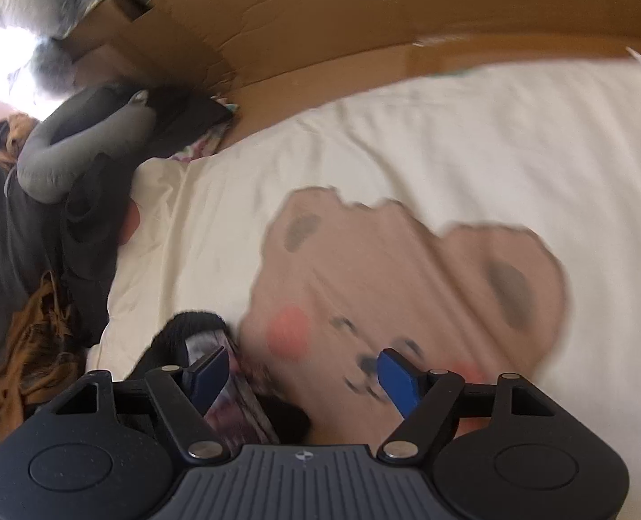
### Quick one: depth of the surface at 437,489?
4.5 centimeters

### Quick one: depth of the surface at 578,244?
12.9 centimeters

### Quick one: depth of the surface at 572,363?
11.2 centimeters

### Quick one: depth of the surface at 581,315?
11.8 centimeters

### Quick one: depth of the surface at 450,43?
26.3 centimeters

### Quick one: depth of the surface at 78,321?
40.7 centimeters

